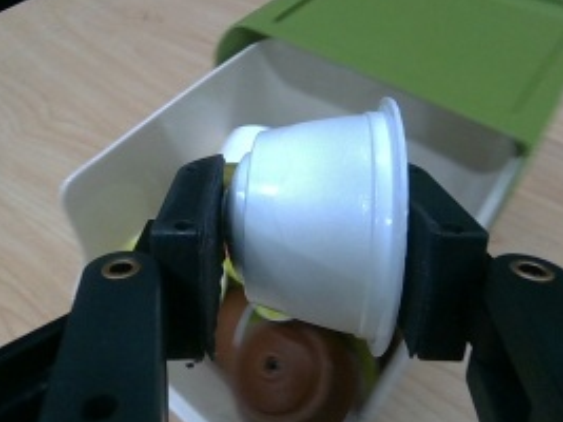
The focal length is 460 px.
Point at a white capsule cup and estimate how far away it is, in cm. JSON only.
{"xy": [323, 228], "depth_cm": 8.1}
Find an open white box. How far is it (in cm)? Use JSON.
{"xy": [123, 169], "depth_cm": 19.9}
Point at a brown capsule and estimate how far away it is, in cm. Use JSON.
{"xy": [277, 366], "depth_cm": 15.7}
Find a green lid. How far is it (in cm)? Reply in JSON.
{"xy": [426, 26], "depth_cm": 22.1}
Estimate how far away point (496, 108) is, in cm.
17.5
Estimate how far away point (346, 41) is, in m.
0.215
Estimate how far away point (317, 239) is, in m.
0.081
